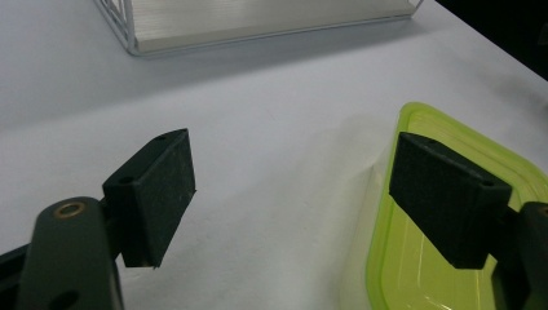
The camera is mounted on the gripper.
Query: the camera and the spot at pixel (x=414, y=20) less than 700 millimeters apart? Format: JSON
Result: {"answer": true}
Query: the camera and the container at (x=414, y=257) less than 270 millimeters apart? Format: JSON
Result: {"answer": true}
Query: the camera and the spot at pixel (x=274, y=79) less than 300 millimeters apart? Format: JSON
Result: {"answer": true}
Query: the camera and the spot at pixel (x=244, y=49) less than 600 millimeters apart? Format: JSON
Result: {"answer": true}
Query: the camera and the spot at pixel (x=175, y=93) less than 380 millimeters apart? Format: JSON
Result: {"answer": true}
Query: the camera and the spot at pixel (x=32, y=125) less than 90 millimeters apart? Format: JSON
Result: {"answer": false}
